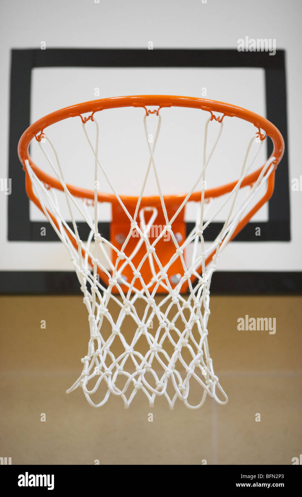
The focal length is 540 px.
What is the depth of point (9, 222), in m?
1.246
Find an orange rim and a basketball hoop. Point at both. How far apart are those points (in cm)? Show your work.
Orange rim: pixel (153, 103), depth ≈ 90.3 cm
Basketball hoop: pixel (150, 254), depth ≈ 110.0 cm
Difference in the image plane ≈ 25.6 cm
Depth difference = 110.0 − 90.3 = 19.7 cm
Distance = √(difference in the image plane² + depth difference²) = √(25.6² + 19.7²) = 32.3 cm
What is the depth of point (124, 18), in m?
1.285
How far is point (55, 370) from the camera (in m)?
1.276
